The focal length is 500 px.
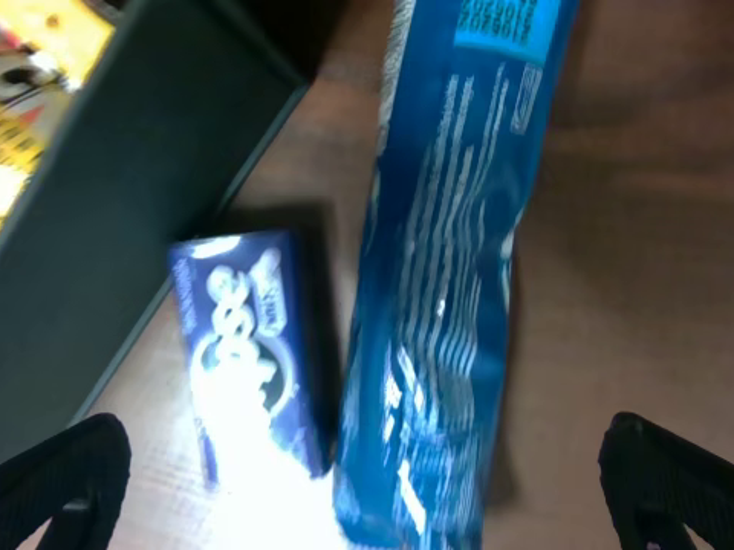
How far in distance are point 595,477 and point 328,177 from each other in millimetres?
128

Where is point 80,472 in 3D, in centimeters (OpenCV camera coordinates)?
(-4.7, 3.2, 7.9)

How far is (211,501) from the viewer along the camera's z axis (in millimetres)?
179

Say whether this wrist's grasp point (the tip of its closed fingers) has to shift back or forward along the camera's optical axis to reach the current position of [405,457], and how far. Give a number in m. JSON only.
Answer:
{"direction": "forward", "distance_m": 0.028}

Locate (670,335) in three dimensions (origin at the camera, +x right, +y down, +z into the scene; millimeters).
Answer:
(91, 18, 150)

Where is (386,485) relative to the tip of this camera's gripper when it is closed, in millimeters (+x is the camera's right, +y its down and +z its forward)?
(7, 19, 32)

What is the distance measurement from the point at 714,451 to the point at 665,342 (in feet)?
0.12

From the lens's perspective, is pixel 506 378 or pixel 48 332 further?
pixel 506 378

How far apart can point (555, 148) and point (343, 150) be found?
0.06 metres

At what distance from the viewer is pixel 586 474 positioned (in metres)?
0.16

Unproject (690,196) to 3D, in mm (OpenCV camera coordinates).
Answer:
(94, -23, 144)

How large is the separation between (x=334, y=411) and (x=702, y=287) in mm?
119

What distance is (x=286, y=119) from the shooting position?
157 millimetres

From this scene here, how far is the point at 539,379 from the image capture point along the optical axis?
15.7 centimetres

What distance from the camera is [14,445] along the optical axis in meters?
0.15

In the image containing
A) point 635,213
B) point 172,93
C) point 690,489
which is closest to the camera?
point 690,489

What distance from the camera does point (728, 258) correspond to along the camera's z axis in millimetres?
145

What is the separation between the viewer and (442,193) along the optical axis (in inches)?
4.39

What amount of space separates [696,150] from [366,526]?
14.2 cm

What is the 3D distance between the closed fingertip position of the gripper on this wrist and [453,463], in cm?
3.9

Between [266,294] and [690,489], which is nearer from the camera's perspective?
[690,489]

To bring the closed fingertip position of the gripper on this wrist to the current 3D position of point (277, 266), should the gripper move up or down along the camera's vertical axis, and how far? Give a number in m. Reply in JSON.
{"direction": "up", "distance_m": 0.037}

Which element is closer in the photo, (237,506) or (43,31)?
(43,31)

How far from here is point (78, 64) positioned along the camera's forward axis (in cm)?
13.3

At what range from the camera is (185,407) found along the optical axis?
6.91 inches

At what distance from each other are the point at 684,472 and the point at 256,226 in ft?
0.43

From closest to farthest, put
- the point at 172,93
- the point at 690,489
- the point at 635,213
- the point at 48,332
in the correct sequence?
1. the point at 690,489
2. the point at 172,93
3. the point at 48,332
4. the point at 635,213
